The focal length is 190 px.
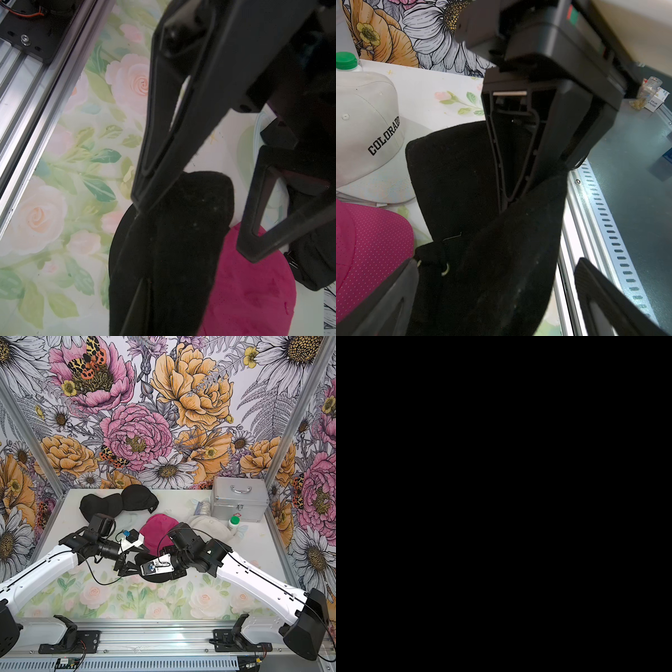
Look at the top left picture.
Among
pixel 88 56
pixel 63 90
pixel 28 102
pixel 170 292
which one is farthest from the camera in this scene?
pixel 88 56

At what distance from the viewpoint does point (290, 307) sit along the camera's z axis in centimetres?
30.5

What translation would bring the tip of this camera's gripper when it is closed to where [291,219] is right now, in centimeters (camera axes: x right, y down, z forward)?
(7.1, -2.8, 1.1)

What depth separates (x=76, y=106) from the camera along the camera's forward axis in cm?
28.8

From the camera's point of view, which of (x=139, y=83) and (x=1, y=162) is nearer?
(x=1, y=162)

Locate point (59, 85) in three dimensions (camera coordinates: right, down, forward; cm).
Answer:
(-16.7, -11.8, 28.3)

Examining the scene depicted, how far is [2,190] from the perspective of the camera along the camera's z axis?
8.92 inches

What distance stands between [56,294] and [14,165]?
168mm

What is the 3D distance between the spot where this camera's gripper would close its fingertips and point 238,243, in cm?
5.8

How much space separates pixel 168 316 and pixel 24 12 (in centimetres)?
38.6

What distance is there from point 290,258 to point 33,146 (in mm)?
535

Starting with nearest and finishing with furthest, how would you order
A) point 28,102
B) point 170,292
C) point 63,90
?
1. point 170,292
2. point 28,102
3. point 63,90

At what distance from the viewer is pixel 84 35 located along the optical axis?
0.32 metres

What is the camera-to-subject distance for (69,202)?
0.847 ft

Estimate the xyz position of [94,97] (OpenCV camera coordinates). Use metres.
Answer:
(-0.121, -0.106, 0.304)

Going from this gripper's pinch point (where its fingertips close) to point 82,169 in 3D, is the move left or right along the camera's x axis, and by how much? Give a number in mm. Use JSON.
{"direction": "left", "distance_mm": 124}

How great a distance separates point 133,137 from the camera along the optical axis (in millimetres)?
322

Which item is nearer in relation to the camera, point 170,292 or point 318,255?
point 170,292

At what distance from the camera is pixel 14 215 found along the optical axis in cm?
22.7

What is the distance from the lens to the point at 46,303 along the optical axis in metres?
0.22

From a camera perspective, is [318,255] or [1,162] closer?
[1,162]

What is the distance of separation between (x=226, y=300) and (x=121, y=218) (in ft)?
0.63

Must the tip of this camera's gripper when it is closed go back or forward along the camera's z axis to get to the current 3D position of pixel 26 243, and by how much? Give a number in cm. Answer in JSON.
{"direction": "forward", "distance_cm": 13.4}

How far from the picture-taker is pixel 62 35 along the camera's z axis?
0.951 ft

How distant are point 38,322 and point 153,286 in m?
0.26

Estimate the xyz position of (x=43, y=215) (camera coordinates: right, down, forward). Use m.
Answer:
(-0.169, 0.060, 0.241)

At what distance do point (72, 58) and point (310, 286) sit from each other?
616mm
